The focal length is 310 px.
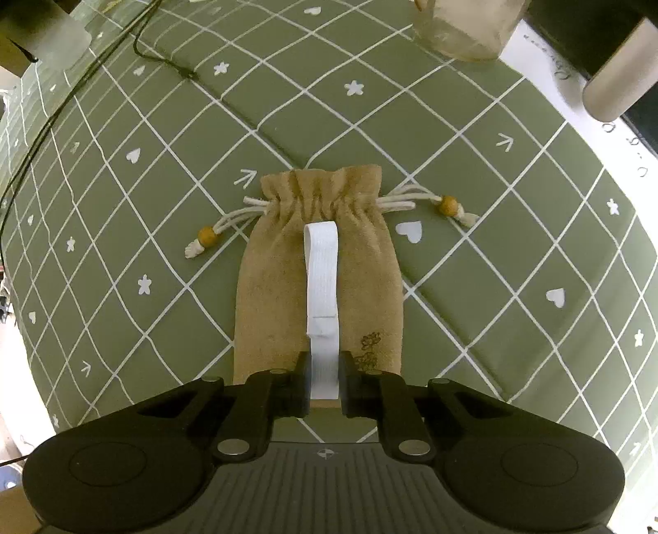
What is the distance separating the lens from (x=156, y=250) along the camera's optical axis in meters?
0.187

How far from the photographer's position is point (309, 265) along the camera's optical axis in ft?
0.481

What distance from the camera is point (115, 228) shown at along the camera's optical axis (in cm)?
19.3

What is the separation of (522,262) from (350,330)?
113 mm

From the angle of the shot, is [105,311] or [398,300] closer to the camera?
[398,300]

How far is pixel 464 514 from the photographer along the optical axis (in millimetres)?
36

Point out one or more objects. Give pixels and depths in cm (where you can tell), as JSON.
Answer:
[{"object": "tan drawstring pouch", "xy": [280, 288], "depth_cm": 16.6}, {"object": "green checked table", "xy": [473, 197], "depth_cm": 16.6}, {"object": "white elastic band", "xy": [322, 284]}]

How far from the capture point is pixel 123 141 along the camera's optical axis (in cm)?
19.8

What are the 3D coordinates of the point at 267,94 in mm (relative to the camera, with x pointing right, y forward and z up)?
(-41, 183, 134)

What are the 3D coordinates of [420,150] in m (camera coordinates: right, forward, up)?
(0.058, 0.170, 0.083)

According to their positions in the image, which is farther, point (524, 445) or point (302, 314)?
point (302, 314)

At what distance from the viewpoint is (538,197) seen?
160 millimetres

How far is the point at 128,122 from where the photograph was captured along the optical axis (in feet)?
0.651

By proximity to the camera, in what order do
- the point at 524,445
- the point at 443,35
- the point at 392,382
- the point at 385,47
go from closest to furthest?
the point at 524,445, the point at 392,382, the point at 443,35, the point at 385,47

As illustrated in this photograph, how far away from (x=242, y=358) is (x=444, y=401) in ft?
0.414

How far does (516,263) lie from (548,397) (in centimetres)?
9.2

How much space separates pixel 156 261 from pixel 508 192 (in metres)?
0.234

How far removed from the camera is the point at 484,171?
6.50 inches
